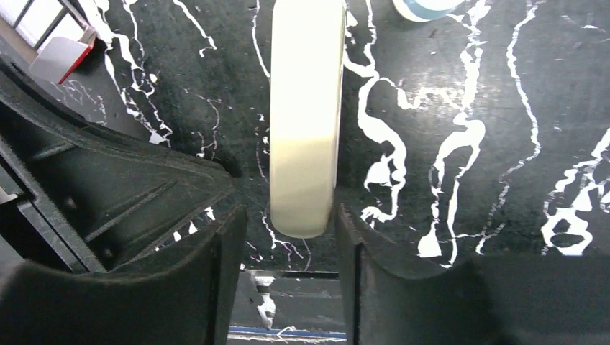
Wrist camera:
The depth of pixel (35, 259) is 0.12 m.
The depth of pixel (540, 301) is 0.03 m.
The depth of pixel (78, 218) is 0.13 m.
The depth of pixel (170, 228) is 0.16 m.
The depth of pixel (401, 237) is 0.20 m.
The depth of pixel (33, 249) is 0.12 m.
